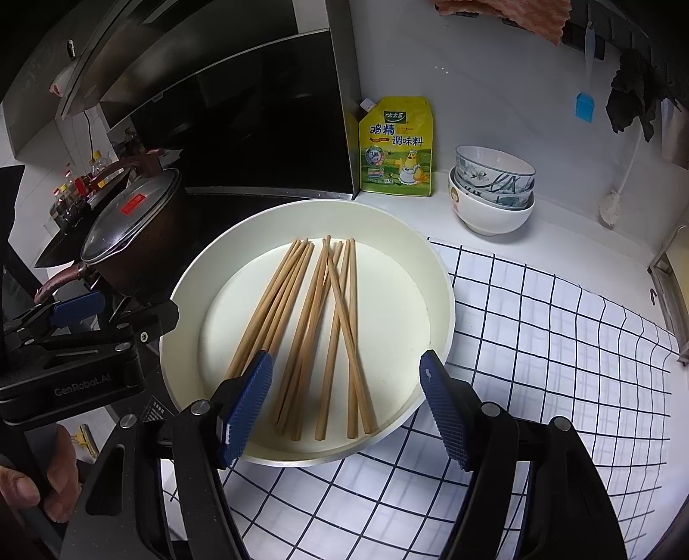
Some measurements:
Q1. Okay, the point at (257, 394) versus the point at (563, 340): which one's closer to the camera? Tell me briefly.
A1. Looks like the point at (257, 394).

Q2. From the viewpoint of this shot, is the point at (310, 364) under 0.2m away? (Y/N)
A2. N.

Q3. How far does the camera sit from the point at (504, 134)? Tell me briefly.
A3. Around 0.308m.

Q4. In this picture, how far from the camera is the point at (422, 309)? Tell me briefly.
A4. Looks like 0.271m.

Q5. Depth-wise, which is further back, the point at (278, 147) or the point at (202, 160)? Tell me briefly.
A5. Probably the point at (202, 160).

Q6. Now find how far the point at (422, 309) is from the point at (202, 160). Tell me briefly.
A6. ~0.569m

